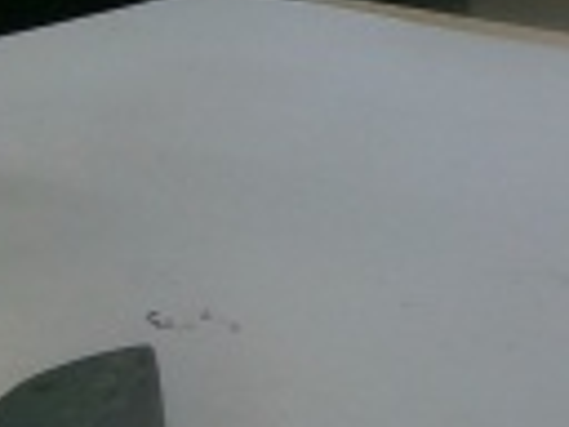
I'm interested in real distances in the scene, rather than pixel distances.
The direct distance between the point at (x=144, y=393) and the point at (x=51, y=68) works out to 51.4 centimetres.
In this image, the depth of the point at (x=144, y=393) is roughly 9.0 centimetres.
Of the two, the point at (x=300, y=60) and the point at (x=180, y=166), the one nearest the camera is the point at (x=180, y=166).
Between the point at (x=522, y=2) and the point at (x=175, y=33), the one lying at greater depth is the point at (x=522, y=2).
